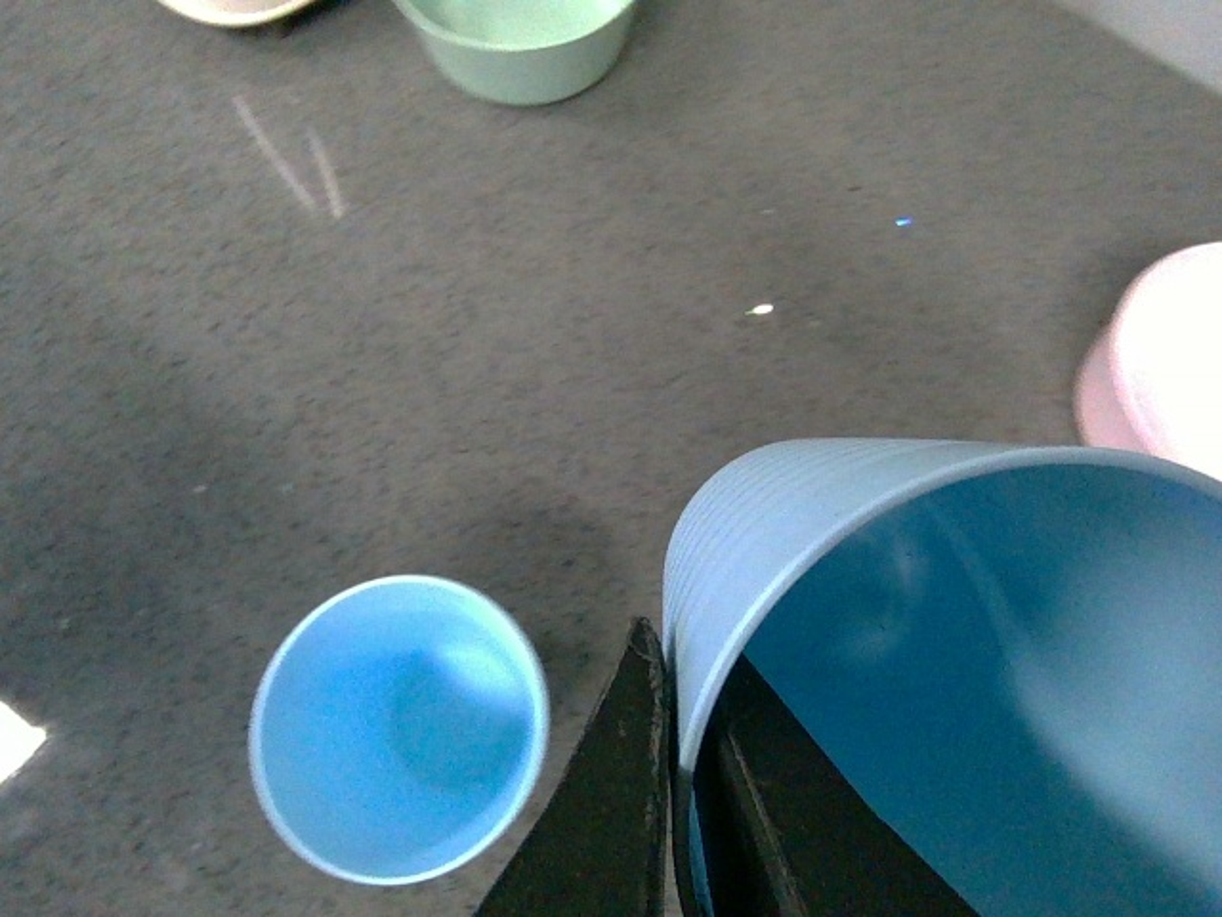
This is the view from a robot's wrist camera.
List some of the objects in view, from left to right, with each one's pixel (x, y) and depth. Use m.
1. light blue cup: [400, 728], 0.264 m
2. pink cup: [1152, 383], 0.323 m

